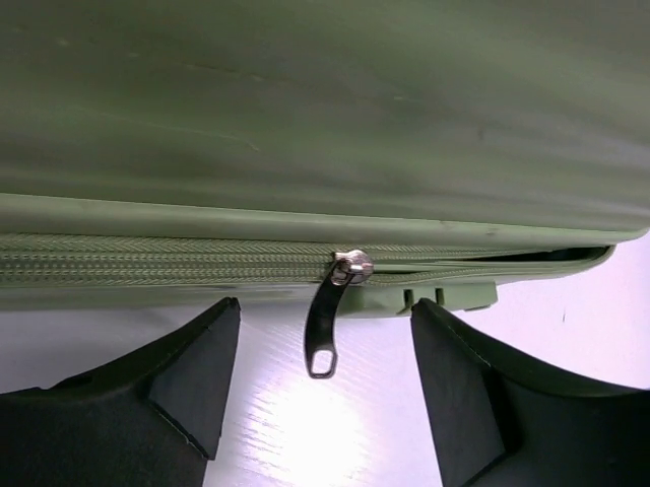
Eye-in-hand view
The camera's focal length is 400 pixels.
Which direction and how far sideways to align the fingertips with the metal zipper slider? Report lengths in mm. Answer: 9 millimetres to the right
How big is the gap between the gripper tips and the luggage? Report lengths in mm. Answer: 87 millimetres
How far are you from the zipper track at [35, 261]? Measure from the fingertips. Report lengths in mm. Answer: 90 millimetres
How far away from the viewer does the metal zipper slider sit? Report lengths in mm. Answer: 125 millimetres
